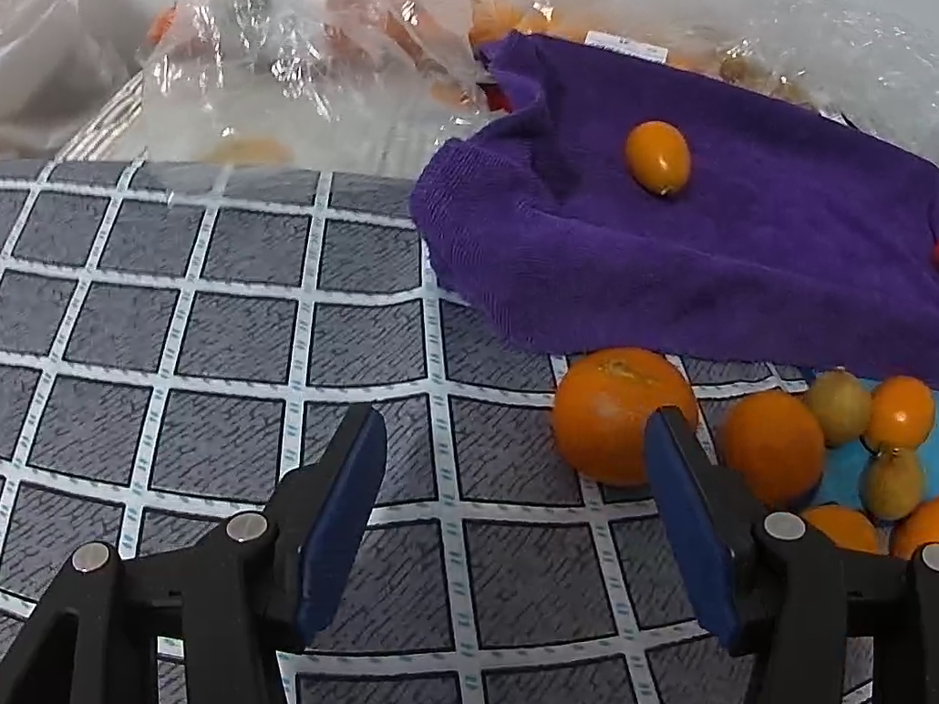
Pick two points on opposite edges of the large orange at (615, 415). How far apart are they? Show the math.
Actual size: about 3.9 cm
Edge pixels: (571, 466), (665, 359)
Apparent size = sqrt((665 - 571)^2 + (466 - 359)^2) = 142 px
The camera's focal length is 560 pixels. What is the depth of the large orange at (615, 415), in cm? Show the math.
Depth = focal length * actual size / apparent size = 560 * 3.9 / 142 = 15.4 cm
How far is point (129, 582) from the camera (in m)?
0.06
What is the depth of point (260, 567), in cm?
6.6
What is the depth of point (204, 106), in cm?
22.1
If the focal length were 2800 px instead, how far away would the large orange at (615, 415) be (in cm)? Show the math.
Depth = focal length * actual size / apparent size = 2800 * 3.9 / 142 = 76.9 cm
